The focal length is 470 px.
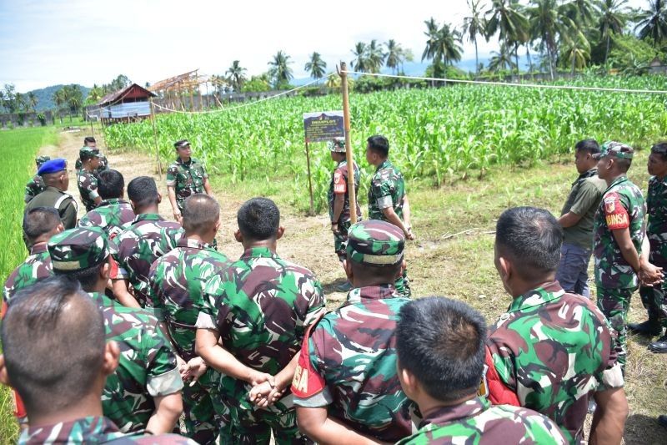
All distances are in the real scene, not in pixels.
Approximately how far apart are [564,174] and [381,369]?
11.3m

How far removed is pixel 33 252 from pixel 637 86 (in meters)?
33.2

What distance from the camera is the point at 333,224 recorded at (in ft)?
19.9

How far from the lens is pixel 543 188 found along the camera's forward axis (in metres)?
10.4

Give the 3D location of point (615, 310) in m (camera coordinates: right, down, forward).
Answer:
(2.34, 0.73, 3.89)

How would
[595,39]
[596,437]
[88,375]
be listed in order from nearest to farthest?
[88,375] < [596,437] < [595,39]

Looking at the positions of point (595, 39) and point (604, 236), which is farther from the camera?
point (595, 39)

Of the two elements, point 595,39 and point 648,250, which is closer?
point 648,250

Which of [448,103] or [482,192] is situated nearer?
[482,192]

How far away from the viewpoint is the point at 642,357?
431 cm

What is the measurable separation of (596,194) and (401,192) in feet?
6.25

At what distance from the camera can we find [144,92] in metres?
48.8

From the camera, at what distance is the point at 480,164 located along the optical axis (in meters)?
11.7

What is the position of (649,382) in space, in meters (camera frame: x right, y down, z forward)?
(2.69, 1.36, 3.98)

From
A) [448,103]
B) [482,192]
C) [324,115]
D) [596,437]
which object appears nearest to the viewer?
[596,437]

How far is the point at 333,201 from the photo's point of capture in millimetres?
6066

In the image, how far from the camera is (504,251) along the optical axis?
6.68 ft

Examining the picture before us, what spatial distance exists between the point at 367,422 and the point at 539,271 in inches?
37.5

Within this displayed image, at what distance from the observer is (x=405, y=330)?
145cm

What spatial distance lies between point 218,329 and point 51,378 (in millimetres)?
1216

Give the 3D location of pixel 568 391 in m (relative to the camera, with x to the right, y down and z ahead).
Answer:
(0.89, 0.64, 1.78)

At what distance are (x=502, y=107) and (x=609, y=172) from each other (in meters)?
16.3

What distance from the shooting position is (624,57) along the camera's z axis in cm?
5547
